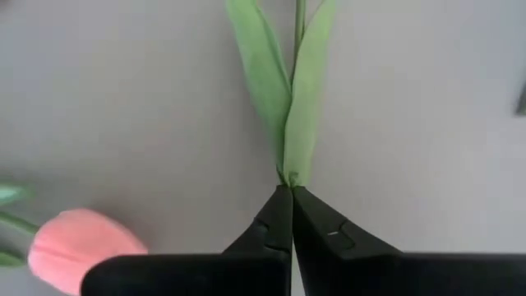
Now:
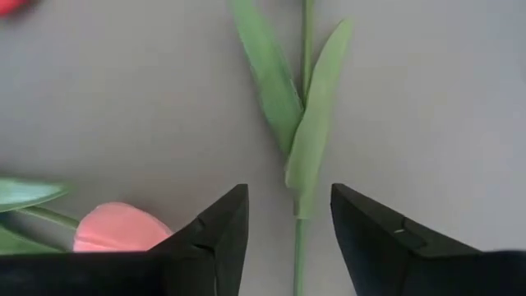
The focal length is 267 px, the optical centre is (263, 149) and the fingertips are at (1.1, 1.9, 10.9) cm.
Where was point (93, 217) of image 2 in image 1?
[54, 224]
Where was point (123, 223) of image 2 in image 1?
[87, 233]
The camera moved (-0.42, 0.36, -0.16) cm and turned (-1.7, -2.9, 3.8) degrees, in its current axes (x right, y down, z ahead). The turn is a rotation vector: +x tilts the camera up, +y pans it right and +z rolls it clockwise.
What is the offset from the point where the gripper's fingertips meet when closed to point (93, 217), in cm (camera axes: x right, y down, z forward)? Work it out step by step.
Match in image 1: (54, 224)
Lens distortion: small
Without the rotation = (54, 224) rotated by (1.7, 2.9, -3.8) degrees = (81, 226)
Parallax in x = 81 - 93 = -12 px
Pixels from centre = 81 - 263 = -182 px
Depth = (focal length * move right - pixels from centre * move ahead) / parallax = (267 * (-0.42) - (-182) * (-0.16)) / (-12) = (-112.14 - 29.12) / (-12) = -141.26 / (-12) = 11.8 cm
Right of the camera = (x - centre x) * depth / focal length = (93 - 263) * 11.8 / 267 = -7.5 cm
Down from the camera = (y - centre y) * depth / focal length = (217 - 149) * 11.8 / 267 = 3.0 cm
From the fingertips = (right, down, depth) - fingertips = (-7.5, 3.0, 11.8) - (1.1, 1.9, 10.9) = (-8.6, 1.1, 0.9) cm
Between the fingers? no
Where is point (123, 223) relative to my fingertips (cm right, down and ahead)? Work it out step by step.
Match in image 1: (87, 233)
Lens distortion: small, but the shift is too small to rely on once the turn is undone
Depth ≈ 11.4 cm
Right of the camera = (x - centre x) * depth / focal length = (123 - 263) * 11.4 / 267 = -6.0 cm
Down from the camera = (y - centre y) * depth / focal length = (223 - 149) * 11.4 / 267 = 3.2 cm
From the fingertips = (right, down, depth) - fingertips = (-6.0, 3.2, 11.4) - (1.1, 1.9, 10.9) = (-7.1, 1.3, 0.5) cm
Between the fingers? no
